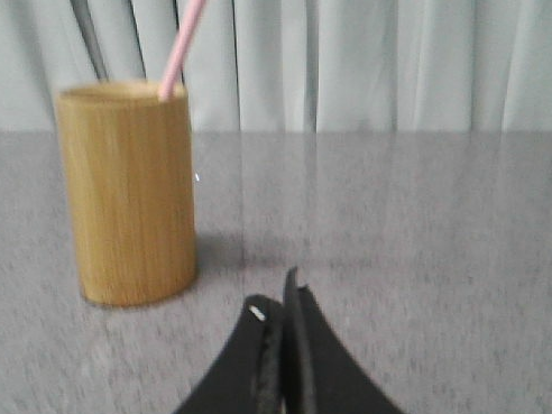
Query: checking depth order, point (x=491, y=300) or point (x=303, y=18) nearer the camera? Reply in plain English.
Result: Point (x=491, y=300) is closest.
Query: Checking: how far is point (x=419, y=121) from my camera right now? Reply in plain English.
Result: The depth is 755 mm.
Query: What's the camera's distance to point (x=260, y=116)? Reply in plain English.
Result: The camera is 774 mm from point (x=260, y=116).
